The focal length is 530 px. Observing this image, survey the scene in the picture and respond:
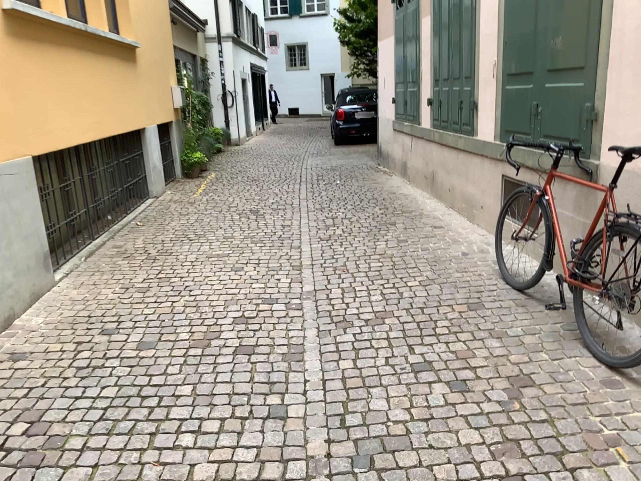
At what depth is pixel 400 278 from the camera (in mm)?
4184

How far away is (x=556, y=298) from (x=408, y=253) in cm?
142

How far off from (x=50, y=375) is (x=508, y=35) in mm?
4129

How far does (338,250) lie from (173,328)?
6.39 ft

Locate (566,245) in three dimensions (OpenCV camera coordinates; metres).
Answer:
(1.63, 0.03, 3.46)

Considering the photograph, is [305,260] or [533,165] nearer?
[533,165]

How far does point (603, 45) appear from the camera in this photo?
10.2ft

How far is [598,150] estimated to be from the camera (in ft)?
10.8

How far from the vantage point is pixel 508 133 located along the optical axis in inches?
176

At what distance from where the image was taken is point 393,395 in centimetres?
262

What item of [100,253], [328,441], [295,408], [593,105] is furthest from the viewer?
[100,253]

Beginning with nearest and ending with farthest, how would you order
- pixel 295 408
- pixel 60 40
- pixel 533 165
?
pixel 295 408 < pixel 533 165 < pixel 60 40

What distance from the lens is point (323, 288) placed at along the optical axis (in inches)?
161

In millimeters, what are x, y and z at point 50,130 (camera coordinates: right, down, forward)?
(-2118, -883, 4258)

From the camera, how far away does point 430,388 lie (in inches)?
105

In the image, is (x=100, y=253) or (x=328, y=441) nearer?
(x=328, y=441)

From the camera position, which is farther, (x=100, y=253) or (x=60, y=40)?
(x=100, y=253)

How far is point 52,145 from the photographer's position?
4.29 metres

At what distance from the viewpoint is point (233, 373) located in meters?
2.89

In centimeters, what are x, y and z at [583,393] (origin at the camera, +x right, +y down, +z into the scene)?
(128, 73, 255)

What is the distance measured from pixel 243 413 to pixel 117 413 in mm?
605

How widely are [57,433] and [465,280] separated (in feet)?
9.49

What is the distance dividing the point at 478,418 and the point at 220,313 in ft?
6.29
